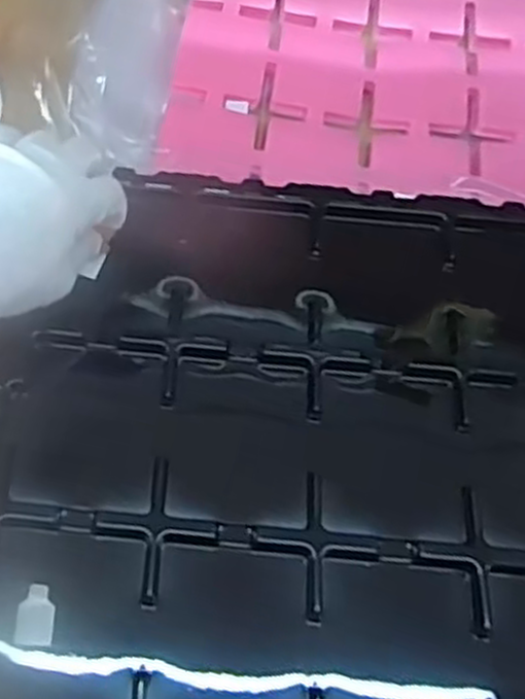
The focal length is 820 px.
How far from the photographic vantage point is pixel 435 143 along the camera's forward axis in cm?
63.3

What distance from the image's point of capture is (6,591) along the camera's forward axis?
392 mm

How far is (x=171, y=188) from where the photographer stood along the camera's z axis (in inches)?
19.44

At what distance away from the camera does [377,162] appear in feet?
2.05

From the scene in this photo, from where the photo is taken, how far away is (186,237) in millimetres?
489

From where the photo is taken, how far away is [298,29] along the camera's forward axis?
2.206 ft

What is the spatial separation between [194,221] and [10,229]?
0.431ft

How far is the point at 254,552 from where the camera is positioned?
0.42 meters

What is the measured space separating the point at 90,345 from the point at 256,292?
10.6cm

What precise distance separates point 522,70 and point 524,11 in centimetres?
6.9

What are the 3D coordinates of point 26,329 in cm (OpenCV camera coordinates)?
(-13.2, -1.2, 44.4)

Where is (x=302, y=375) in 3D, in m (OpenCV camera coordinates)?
(0.020, 0.013, 0.462)

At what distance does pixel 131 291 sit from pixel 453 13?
16.07 inches

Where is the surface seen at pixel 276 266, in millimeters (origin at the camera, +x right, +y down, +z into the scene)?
(7, -52, 496)

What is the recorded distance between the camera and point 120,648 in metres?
0.40

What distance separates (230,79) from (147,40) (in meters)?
0.07

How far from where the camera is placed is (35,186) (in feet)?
1.32
